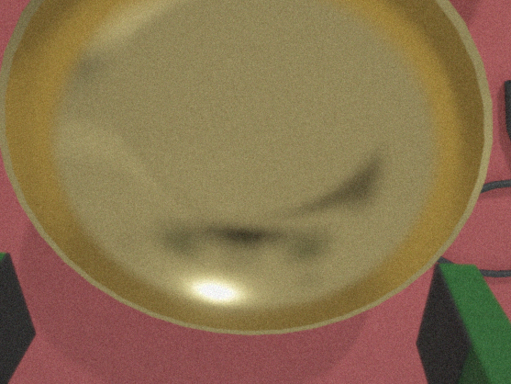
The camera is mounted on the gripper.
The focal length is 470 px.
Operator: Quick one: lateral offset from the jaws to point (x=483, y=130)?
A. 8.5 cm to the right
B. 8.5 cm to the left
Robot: A.
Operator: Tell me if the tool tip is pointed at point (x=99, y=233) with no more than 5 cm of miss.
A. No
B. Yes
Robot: A.
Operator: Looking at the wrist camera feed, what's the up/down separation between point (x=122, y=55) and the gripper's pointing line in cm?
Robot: 1.7 cm up
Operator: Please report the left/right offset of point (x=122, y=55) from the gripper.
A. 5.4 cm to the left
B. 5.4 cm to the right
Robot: A.
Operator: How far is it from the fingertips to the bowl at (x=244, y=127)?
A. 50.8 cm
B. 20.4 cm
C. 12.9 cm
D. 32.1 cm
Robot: C.
